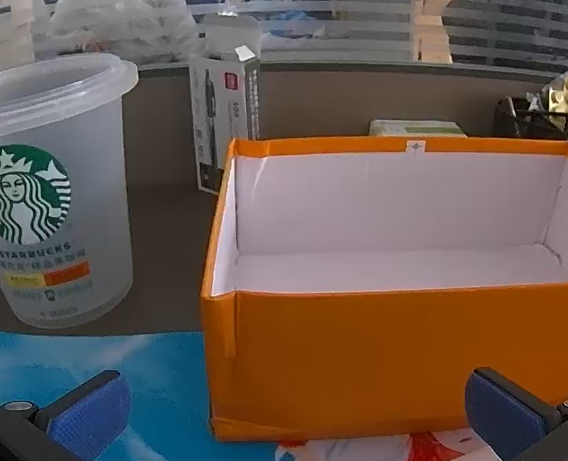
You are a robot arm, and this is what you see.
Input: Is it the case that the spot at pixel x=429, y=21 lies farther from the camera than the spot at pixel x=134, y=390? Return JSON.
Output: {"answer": true}
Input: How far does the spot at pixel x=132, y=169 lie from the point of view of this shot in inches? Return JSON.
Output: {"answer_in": 22.2}
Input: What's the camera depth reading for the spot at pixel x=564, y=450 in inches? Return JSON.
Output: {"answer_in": 2.8}
